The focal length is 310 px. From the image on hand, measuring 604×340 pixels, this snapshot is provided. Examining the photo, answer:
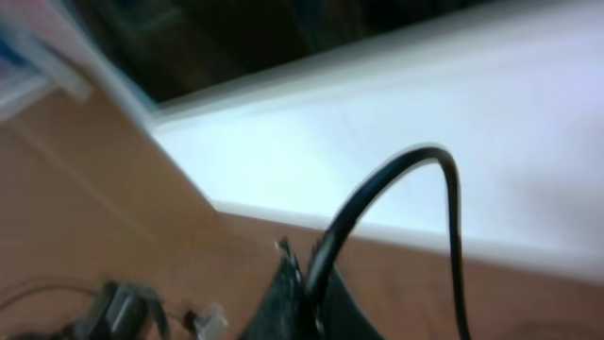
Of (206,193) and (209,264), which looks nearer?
(209,264)

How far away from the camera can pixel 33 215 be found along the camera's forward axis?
75.4 cm

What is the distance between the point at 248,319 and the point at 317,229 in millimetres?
258

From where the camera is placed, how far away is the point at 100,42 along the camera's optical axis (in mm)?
859

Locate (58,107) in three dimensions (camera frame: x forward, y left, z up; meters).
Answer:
(0.799, 0.636, 0.162)

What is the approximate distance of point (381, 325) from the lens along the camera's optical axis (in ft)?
1.694

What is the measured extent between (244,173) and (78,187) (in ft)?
1.504

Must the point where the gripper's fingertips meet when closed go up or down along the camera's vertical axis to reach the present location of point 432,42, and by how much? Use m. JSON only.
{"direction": "up", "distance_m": 0.183}

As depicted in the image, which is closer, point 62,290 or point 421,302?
point 421,302

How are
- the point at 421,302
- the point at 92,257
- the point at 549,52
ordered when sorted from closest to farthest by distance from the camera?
the point at 549,52 < the point at 421,302 < the point at 92,257

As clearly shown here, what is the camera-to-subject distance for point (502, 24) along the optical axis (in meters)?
0.307

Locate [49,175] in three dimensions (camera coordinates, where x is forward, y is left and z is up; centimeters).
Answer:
(77.9, 64.2, -1.7)

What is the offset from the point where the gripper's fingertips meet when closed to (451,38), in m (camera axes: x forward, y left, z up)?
(0.249, -0.173, 0.183)

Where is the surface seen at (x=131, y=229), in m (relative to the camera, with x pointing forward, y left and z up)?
(0.915, 0.503, -0.181)

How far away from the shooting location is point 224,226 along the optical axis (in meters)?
0.981

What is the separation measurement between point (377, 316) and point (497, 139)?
34.7cm

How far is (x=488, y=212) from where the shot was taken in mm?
478

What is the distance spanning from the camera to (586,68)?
0.972 feet

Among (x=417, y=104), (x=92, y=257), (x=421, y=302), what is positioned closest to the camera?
(x=417, y=104)

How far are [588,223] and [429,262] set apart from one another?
9.18 inches

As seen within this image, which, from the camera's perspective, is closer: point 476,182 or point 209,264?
point 476,182

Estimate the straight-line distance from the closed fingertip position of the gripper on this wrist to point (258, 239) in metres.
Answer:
0.778

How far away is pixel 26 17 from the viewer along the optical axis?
76.2 cm

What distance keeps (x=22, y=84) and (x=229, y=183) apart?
0.567 metres

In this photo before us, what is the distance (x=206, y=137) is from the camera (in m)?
0.775

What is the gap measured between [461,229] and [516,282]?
107mm

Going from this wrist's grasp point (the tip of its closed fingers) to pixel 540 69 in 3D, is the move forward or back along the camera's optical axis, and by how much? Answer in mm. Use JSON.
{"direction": "forward", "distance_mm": 222}
